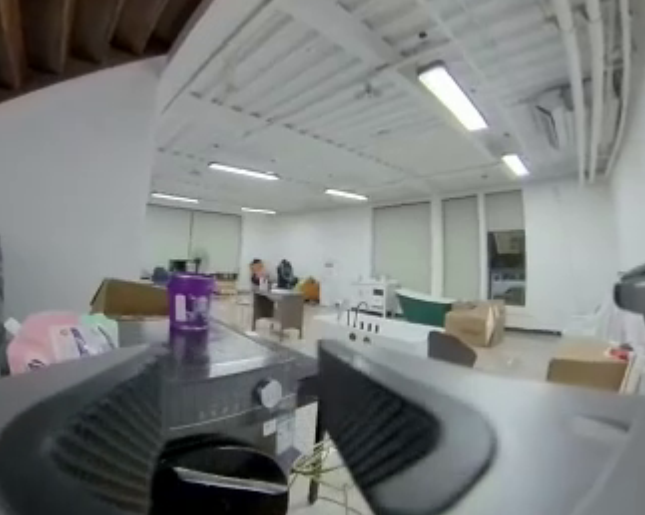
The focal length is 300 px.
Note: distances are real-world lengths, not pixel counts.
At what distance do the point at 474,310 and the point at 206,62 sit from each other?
5.01m

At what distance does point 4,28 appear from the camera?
1.722 ft

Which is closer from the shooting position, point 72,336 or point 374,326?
point 72,336

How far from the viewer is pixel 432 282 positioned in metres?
5.99

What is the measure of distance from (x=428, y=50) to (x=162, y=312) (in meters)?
2.30

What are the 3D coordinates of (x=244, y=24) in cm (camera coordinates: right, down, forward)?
(-37.6, -127.3, 129.8)

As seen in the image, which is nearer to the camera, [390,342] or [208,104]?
[208,104]

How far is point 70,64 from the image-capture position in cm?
113.5

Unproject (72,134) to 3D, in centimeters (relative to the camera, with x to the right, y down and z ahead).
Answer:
(-145.1, -68.7, 126.9)

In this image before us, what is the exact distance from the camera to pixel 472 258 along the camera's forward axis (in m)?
5.57

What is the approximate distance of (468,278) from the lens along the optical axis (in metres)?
5.63

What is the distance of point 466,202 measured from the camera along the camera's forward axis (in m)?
5.59

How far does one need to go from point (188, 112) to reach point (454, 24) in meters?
2.39

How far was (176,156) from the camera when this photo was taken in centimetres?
409.6

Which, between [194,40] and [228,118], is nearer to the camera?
[194,40]

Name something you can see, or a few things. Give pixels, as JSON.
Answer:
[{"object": "thin shiny bar", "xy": [228, 478]}]

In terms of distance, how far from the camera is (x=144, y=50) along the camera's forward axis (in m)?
1.45

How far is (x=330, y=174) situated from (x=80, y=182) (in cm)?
425.2
